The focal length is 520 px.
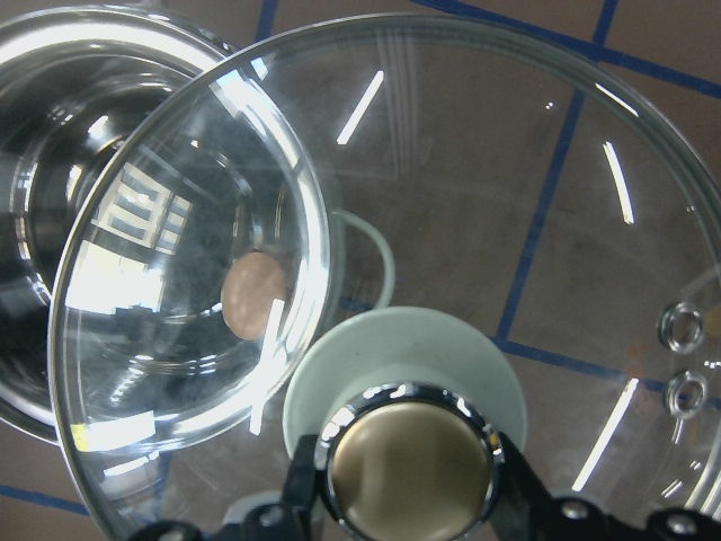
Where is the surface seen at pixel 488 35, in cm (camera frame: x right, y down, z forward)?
(4.2, -8.1, 18.2)

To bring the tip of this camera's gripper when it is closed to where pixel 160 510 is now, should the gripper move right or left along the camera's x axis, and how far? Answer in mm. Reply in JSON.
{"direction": "left", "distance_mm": 93}

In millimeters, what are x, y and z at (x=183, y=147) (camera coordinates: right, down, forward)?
(-71, -46, 200)

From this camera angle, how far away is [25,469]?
1.441 feet

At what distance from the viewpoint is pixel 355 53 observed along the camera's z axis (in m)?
0.199

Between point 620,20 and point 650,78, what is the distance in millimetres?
49

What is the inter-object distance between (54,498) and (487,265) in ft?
1.367

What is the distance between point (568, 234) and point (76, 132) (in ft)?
1.186

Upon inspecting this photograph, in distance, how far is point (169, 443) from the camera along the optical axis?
224 mm

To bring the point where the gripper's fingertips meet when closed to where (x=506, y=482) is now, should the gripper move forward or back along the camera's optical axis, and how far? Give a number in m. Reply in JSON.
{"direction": "back", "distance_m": 0.028}

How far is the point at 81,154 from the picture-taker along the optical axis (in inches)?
14.07

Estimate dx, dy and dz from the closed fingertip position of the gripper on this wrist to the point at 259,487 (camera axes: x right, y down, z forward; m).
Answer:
(-0.065, 0.050, 0.100)

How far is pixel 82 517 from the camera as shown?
0.448 m

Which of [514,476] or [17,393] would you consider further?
[17,393]

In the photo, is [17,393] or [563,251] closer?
[17,393]

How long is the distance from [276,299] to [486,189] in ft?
0.591

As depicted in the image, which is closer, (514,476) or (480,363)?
(514,476)

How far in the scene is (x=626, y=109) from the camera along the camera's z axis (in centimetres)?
19.4

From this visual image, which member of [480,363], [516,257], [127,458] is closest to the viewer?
[480,363]

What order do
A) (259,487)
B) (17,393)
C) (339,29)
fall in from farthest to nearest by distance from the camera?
1. (17,393)
2. (259,487)
3. (339,29)

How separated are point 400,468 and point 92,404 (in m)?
0.133

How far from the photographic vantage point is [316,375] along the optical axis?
156mm

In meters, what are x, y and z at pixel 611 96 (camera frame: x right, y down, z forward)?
(0.091, -0.063, 0.193)

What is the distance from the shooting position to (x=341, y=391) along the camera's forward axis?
156mm

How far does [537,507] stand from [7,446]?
47.9 cm

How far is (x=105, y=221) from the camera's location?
0.195 m

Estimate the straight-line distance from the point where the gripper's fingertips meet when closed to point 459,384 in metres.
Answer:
0.030
